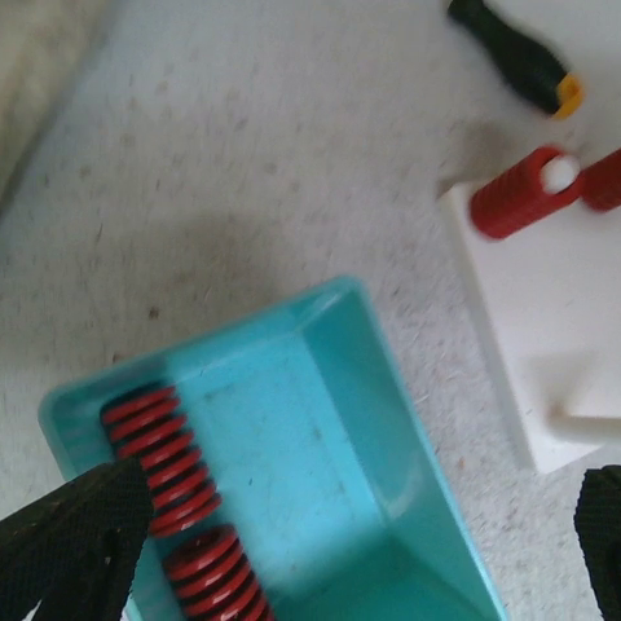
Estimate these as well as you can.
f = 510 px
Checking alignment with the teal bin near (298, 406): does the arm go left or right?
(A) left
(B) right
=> A
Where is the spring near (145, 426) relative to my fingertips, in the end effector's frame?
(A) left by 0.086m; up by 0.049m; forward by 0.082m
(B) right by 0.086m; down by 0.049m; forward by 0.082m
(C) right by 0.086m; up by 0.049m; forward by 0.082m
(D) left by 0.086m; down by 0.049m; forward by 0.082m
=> D
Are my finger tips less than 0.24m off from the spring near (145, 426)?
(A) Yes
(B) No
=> A
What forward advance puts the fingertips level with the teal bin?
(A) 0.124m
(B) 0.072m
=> A
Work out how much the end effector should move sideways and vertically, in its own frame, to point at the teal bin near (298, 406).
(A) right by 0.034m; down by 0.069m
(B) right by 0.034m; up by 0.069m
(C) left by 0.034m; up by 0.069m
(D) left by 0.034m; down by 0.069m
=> D
